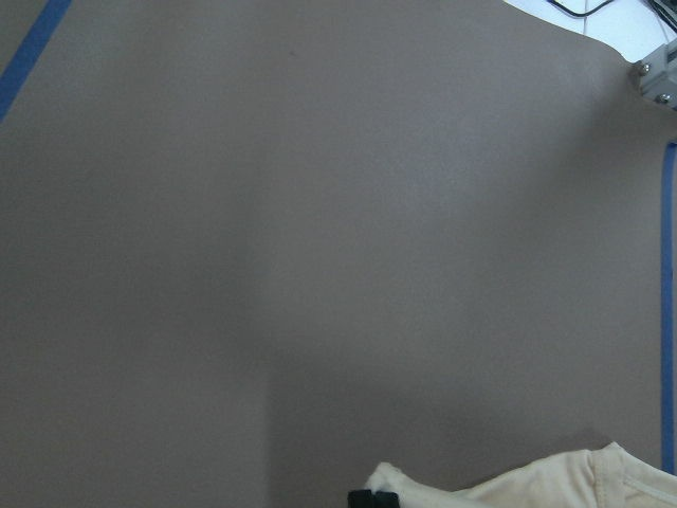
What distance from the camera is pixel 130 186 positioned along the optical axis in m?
0.237

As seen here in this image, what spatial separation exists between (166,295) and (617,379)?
10.19 inches

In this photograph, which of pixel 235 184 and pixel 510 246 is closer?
pixel 235 184

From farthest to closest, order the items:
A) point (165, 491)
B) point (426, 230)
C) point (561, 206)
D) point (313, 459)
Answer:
1. point (561, 206)
2. point (426, 230)
3. point (313, 459)
4. point (165, 491)

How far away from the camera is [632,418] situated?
0.941ft

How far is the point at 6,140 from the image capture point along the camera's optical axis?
22.6cm

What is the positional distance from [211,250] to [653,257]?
0.287m

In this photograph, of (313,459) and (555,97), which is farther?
(555,97)

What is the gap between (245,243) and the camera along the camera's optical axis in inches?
9.72

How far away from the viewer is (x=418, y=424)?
24.6 centimetres

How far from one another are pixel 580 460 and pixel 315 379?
0.153 metres

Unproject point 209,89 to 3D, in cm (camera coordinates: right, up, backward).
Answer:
(-6.9, 9.0, -26.5)

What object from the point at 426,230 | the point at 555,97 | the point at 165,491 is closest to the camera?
the point at 165,491

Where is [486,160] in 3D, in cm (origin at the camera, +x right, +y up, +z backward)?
(9.2, 6.1, -30.9)

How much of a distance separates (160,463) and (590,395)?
233 millimetres

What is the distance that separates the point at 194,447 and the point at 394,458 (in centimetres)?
9.4

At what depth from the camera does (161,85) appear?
257 millimetres

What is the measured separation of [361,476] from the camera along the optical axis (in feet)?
0.754

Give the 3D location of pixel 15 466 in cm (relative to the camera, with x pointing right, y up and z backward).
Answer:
(-12.8, -8.3, -19.3)

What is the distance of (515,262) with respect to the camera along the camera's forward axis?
0.294 metres

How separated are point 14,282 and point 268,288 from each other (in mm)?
110

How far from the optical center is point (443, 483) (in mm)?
241
